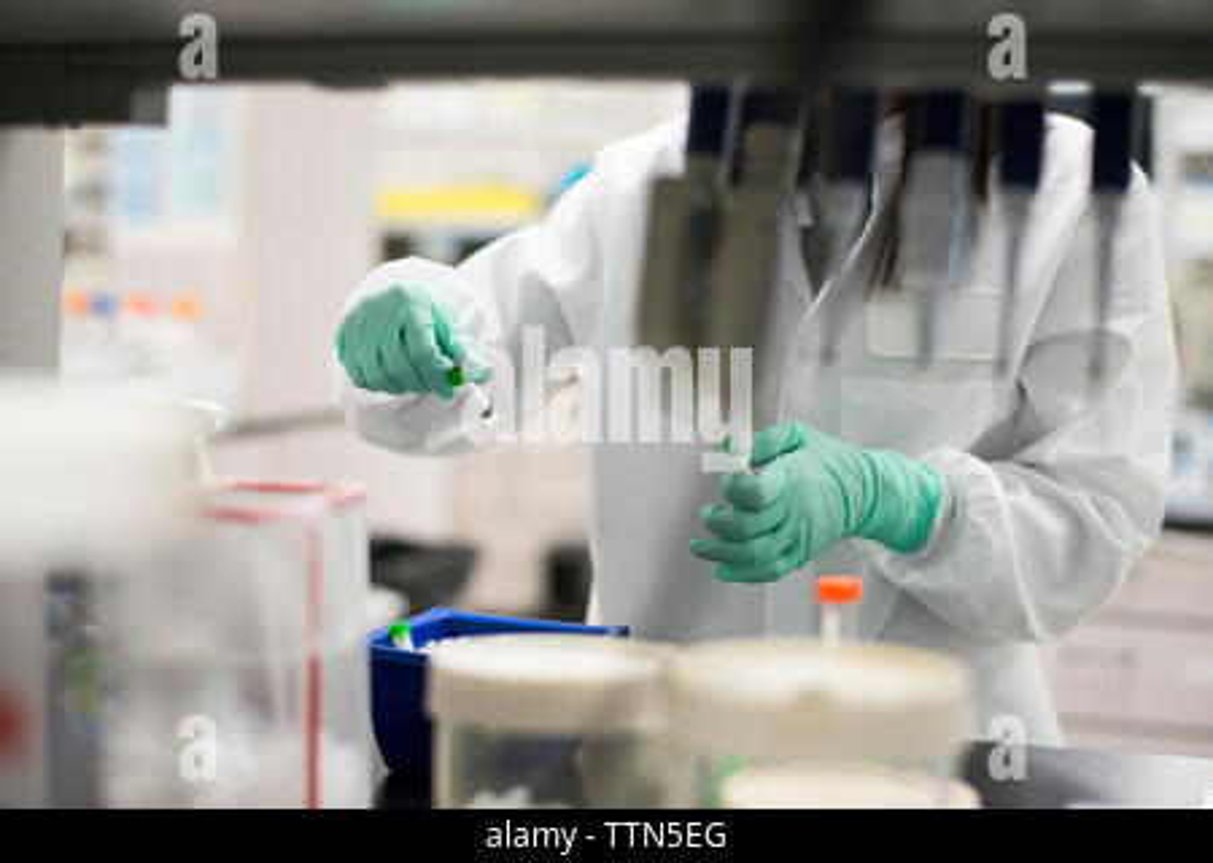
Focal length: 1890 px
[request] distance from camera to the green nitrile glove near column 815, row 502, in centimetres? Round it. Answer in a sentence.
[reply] The range from the camera to the green nitrile glove near column 815, row 502 is 132 cm.
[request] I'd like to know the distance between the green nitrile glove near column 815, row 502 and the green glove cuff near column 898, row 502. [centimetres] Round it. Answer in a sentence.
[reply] The distance of the green nitrile glove near column 815, row 502 from the green glove cuff near column 898, row 502 is about 8 cm.
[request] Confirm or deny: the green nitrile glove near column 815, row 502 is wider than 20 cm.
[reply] No
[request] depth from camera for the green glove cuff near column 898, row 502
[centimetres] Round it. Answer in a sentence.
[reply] Looking through the camera, the green glove cuff near column 898, row 502 is about 137 cm away.
